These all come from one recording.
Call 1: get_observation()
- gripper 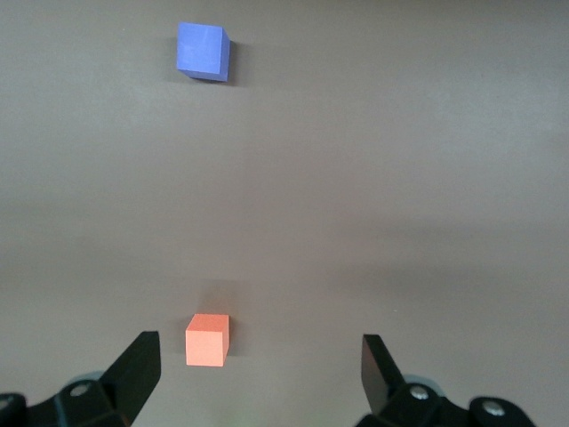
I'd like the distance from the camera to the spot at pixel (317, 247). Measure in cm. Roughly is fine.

58 cm.

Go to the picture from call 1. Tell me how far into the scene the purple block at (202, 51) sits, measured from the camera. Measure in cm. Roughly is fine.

46 cm from the camera.

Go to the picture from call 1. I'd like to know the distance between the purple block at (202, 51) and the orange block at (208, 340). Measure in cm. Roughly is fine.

Approximately 43 cm.

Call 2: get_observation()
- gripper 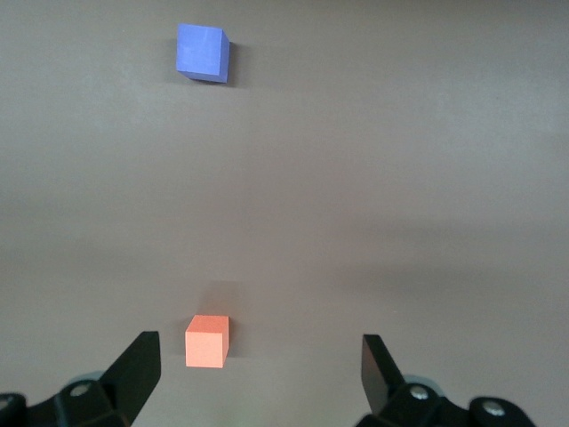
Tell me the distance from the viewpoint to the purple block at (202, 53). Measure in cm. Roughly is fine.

Estimated at 46 cm.

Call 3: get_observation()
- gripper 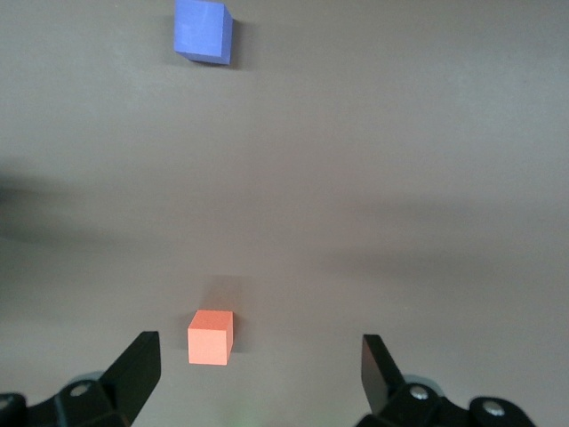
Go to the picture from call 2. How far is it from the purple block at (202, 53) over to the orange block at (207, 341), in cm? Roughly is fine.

Roughly 43 cm.

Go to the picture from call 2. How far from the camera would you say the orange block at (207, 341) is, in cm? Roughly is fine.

The orange block at (207, 341) sits about 55 cm away.

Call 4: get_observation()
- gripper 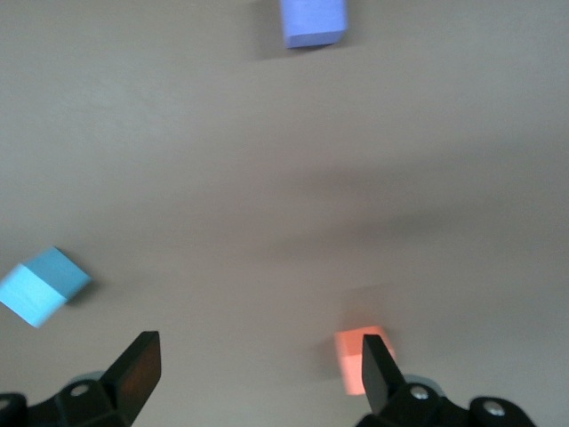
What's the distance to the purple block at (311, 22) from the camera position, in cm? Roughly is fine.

I'd say 35 cm.

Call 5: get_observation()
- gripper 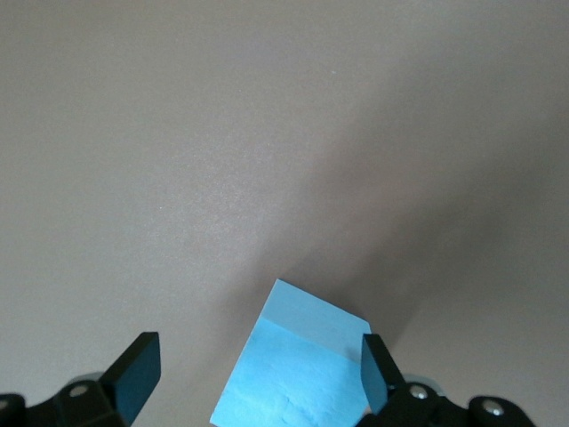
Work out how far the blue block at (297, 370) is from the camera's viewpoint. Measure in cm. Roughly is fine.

It's roughly 15 cm from the lens.

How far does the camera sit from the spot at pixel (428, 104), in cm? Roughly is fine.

It's roughly 19 cm from the lens.

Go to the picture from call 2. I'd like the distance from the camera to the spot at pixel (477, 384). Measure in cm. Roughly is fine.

Depth: 63 cm.

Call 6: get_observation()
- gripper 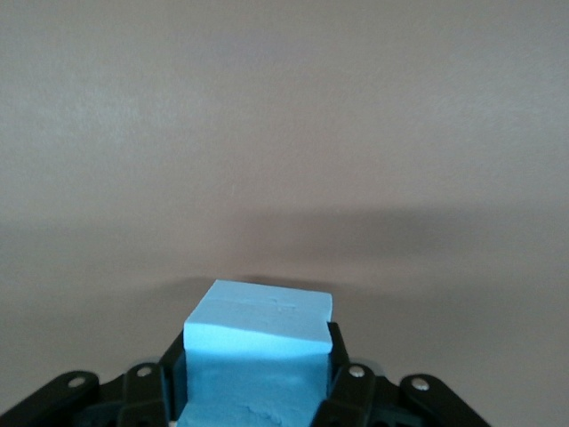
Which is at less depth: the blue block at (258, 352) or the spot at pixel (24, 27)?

That would be the blue block at (258, 352).

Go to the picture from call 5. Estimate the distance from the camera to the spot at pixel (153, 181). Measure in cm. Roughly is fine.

Looks like 21 cm.

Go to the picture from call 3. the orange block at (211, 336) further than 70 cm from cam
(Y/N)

N.

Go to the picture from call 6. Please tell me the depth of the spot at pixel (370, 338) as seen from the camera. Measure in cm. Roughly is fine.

I'd say 22 cm.

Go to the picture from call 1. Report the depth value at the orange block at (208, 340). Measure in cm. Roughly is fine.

Estimated at 55 cm.

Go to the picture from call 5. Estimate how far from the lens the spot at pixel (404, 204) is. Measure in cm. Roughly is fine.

Roughly 20 cm.

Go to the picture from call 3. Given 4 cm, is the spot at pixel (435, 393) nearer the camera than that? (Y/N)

N.

